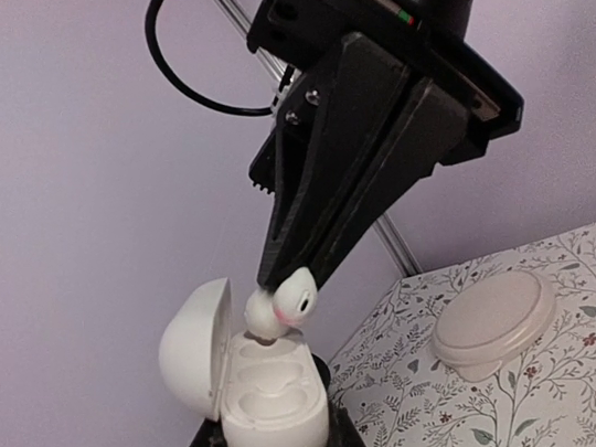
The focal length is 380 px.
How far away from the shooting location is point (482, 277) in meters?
0.58

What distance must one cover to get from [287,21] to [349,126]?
4.0 cm

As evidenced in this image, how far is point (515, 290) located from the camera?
440mm

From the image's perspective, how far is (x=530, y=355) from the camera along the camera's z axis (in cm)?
35.3

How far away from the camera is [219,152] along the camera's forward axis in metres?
0.65

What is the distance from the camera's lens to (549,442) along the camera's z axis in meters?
0.24

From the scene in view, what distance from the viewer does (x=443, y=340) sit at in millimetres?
454

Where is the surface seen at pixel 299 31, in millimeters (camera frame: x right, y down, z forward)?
(1, -61, 109)

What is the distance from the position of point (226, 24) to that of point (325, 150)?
810mm

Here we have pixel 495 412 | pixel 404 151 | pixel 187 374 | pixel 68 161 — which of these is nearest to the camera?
pixel 187 374

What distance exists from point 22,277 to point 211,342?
485 mm

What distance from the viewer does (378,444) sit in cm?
38.1

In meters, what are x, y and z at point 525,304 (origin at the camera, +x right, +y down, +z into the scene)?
(0.283, 0.097, 0.401)

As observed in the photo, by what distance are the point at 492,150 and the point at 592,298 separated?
0.32 m

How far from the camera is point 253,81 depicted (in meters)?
0.76

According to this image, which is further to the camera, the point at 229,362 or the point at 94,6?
the point at 94,6

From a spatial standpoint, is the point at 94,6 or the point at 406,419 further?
the point at 94,6

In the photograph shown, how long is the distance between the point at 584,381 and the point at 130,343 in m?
0.55

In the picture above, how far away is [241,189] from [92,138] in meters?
0.27

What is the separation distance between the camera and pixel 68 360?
416 millimetres

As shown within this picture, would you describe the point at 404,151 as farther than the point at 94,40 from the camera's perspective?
No

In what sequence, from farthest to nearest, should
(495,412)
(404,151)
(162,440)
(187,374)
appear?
(162,440) > (495,412) > (404,151) > (187,374)

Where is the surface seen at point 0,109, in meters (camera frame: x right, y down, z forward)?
(-0.459, -0.183, 0.440)
